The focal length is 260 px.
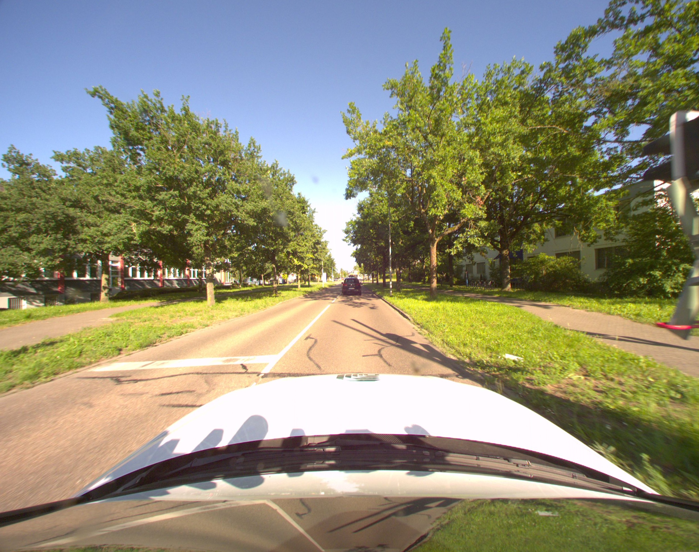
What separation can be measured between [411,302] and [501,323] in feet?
24.8

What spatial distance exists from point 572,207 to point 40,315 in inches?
1184

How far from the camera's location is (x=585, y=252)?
22.9 metres

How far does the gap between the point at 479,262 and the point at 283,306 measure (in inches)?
1407

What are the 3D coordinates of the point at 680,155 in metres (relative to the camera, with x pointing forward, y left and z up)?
(2.21, -2.76, 1.00)

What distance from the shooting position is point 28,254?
45.9 feet

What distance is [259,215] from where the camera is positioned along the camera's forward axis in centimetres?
1270

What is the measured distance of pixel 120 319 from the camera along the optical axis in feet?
37.0

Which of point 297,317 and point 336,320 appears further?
point 297,317

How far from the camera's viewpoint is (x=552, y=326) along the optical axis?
704 centimetres

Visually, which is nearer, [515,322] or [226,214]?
[515,322]

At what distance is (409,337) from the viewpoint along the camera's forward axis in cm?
703

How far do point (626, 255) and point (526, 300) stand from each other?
7.75m

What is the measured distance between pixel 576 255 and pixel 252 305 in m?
27.9

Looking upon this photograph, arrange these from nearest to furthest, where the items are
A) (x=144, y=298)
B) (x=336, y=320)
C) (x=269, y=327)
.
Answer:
1. (x=269, y=327)
2. (x=336, y=320)
3. (x=144, y=298)

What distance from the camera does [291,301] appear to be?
2018cm

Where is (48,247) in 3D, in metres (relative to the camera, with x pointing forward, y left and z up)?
(14.02, 16.38, 1.44)

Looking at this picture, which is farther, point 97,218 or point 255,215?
point 97,218

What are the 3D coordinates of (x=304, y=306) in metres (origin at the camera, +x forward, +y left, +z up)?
(15.48, 2.97, -1.88)

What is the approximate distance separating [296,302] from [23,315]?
43.9 ft

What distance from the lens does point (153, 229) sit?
42.3ft

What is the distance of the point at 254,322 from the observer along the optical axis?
395 inches

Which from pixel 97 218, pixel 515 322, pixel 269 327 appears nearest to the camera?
pixel 515 322
